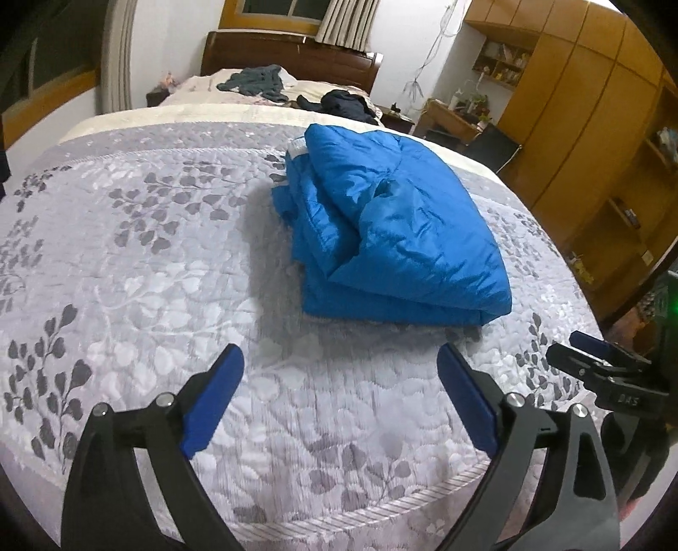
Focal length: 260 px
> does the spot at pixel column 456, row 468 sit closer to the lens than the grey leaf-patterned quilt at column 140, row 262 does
Yes
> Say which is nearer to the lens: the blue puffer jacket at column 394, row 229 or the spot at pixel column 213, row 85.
The blue puffer jacket at column 394, row 229
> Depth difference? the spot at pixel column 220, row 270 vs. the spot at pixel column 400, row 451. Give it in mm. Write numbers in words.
Fifty-seven millimetres
